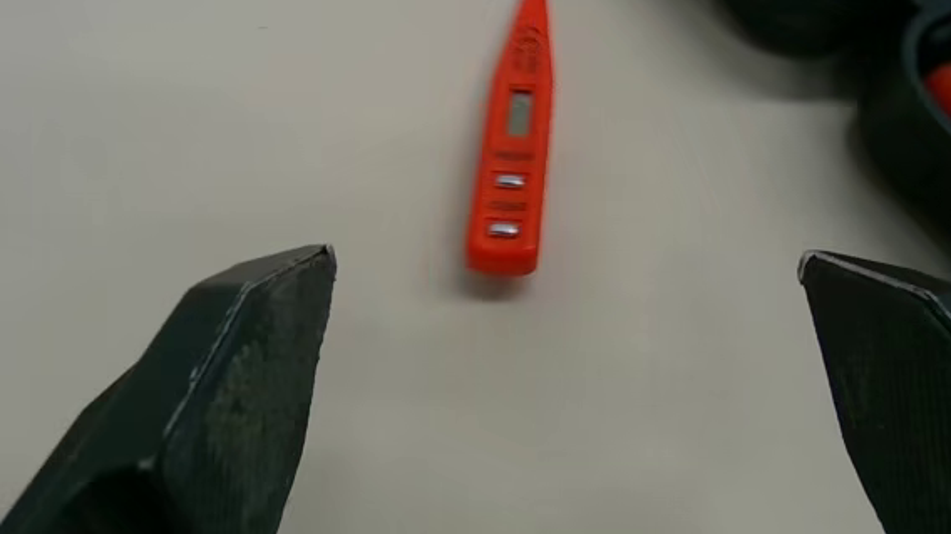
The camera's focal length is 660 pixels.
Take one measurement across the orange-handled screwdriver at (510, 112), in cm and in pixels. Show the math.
True size ~ 1.8 cm
Edges: (487, 110), (550, 116)
Size in pixels = sqrt((550 - 487)**2 + (116 - 110)**2) = 63 px
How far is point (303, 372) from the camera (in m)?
0.086
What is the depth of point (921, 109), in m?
0.177
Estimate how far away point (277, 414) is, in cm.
7.6
